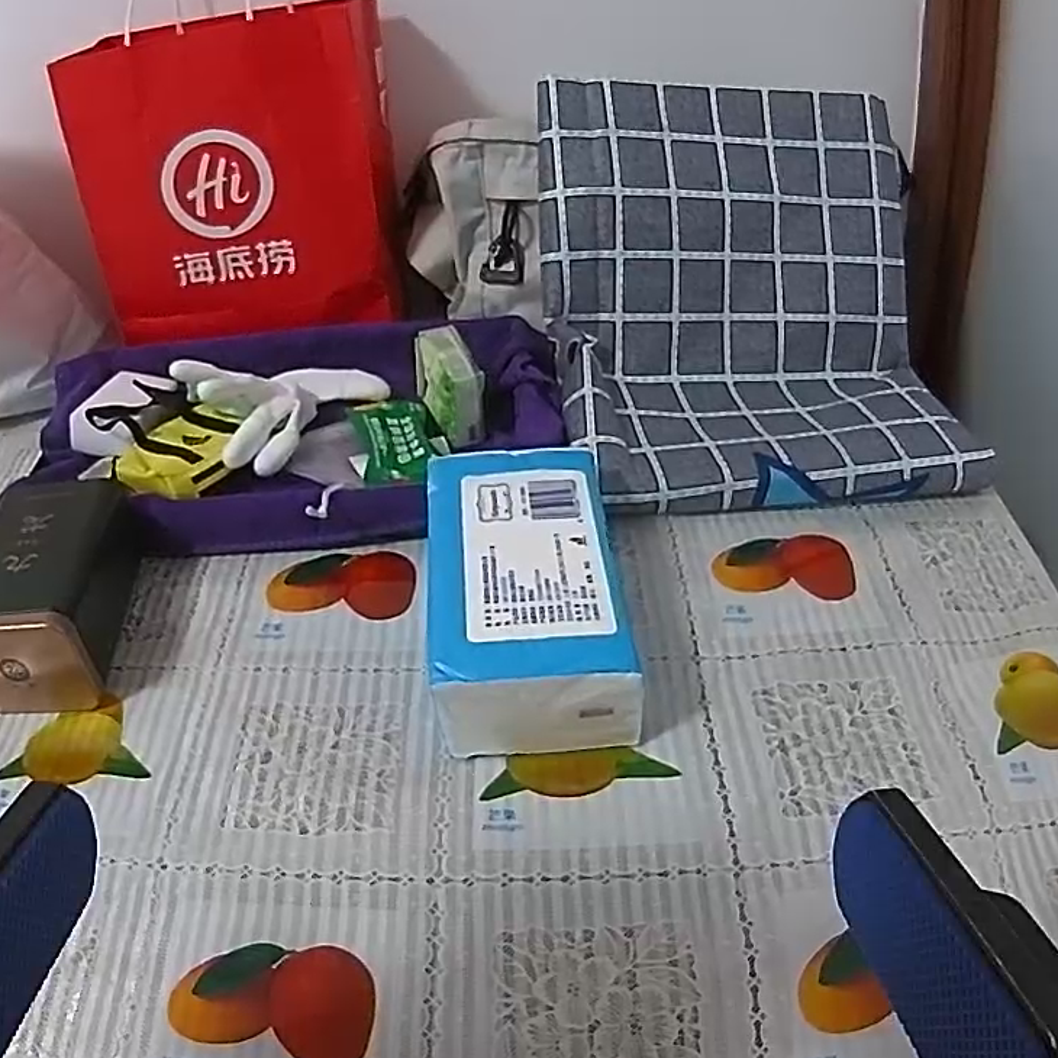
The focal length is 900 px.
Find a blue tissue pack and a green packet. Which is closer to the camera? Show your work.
Blue tissue pack: pixel (532, 661), depth ≈ 36.6 cm
Green packet: pixel (394, 432), depth ≈ 57.4 cm
Comparison: 36.6 < 57.4
Closer: blue tissue pack
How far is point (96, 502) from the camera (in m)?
0.467
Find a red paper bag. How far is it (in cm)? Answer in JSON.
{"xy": [226, 144], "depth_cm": 57.7}
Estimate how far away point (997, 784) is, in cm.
35.2
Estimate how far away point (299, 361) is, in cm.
66.0
